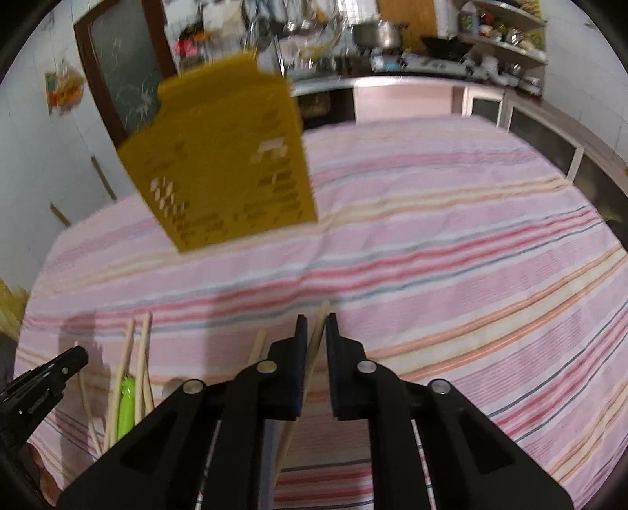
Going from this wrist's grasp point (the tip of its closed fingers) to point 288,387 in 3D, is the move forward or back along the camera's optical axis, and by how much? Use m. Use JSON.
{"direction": "back", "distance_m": 0.059}

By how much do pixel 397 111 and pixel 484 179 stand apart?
35.23 inches

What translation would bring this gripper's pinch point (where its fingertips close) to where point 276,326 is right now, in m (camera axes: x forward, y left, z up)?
(0.033, 0.028, -0.011)

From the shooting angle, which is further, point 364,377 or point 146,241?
point 146,241

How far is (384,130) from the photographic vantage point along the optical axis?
1.071ft

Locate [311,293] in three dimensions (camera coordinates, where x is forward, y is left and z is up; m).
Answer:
(0.175, 0.002, -0.025)

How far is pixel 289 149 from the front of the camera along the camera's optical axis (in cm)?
17.8

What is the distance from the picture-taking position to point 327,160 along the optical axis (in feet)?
0.953

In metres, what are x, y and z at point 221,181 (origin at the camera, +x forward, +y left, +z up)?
(0.188, 0.079, 0.065)

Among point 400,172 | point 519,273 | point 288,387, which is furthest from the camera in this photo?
point 400,172

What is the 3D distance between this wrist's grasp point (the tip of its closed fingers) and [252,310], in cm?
6.5

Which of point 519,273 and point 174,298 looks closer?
point 519,273

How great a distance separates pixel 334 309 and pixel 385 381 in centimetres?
9.8

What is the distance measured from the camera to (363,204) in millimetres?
229

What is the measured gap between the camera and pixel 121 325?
18.0 centimetres

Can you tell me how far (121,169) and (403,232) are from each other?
191.7 centimetres

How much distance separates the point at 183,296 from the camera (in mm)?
192

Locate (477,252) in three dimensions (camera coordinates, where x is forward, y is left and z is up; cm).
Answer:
(17.2, -13.8, 0.5)

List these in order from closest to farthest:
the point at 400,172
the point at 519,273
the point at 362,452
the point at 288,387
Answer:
the point at 288,387
the point at 362,452
the point at 519,273
the point at 400,172

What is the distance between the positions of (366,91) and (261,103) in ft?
2.939

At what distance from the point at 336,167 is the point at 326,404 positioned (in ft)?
0.819

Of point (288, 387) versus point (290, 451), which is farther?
point (290, 451)

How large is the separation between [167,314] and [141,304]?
43 mm

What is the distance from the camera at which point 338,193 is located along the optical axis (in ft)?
0.809

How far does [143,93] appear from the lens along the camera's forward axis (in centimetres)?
93.7

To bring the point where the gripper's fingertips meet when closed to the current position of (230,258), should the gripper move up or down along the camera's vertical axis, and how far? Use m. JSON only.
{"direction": "up", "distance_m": 0.036}

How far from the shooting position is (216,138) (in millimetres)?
159
